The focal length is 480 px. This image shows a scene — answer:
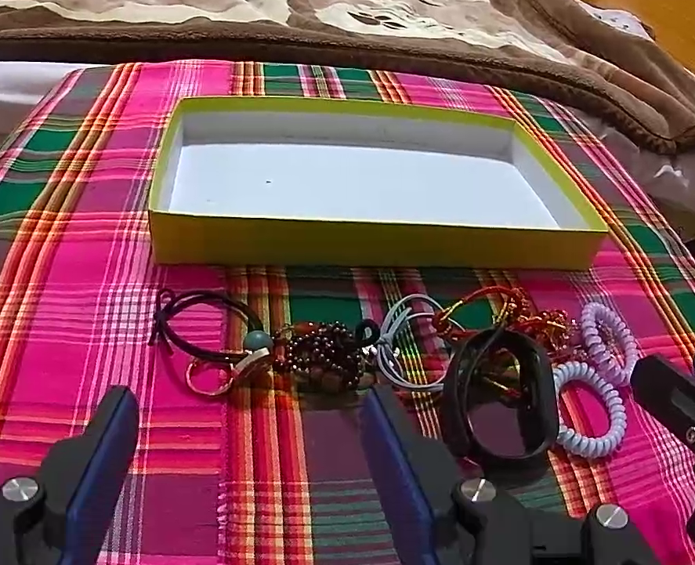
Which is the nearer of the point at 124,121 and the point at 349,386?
the point at 349,386

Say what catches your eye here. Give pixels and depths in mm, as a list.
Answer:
- teal bead (258,340): 206 mm
- brown blanket (331,6): 963 mm

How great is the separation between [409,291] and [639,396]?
14.0 centimetres

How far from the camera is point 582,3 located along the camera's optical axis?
1391mm

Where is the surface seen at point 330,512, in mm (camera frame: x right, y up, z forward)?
(-3, -86, 167)

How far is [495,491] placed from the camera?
0.082 meters

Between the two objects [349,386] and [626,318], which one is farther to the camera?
[626,318]

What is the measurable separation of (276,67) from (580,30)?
1.075 meters

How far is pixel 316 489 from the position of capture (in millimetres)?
173

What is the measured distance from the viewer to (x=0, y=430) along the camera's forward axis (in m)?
0.155

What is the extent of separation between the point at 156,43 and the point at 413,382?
1.833ft

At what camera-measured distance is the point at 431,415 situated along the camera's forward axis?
0.208m

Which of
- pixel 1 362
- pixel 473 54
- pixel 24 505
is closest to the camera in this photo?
pixel 24 505

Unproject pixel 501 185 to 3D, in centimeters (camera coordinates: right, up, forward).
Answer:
(12.2, 7.4, 35.9)

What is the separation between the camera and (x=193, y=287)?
234mm

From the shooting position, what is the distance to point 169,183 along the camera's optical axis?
275 millimetres

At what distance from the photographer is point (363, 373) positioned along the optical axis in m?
0.206

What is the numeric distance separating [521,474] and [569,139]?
0.384 m
